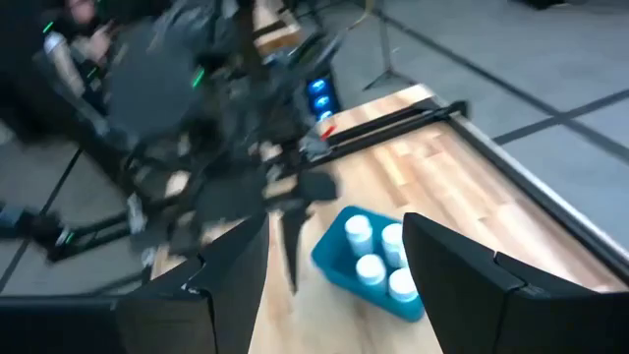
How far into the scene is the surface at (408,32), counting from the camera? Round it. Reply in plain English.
The distance between the lens and the surface at (408,32) is 3.4 metres.

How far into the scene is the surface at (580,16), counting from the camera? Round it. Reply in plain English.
The distance between the lens and the surface at (580,16) is 2.7 metres.

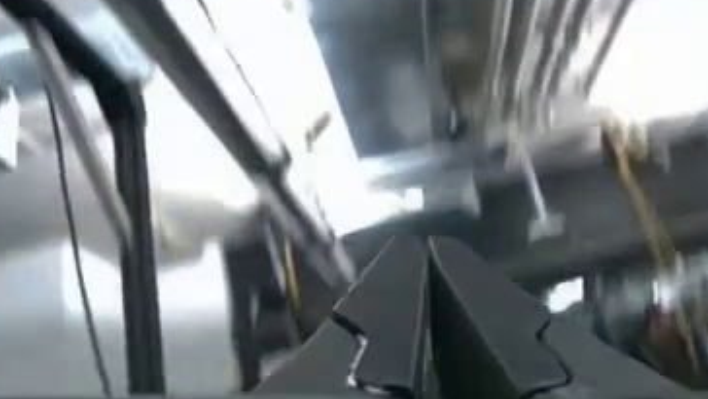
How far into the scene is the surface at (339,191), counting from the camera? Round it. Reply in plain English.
The distance between the lens and the surface at (339,191) is 4.2 metres.

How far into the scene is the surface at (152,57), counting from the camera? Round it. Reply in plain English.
The distance between the lens and the surface at (152,57) is 1.6 metres.

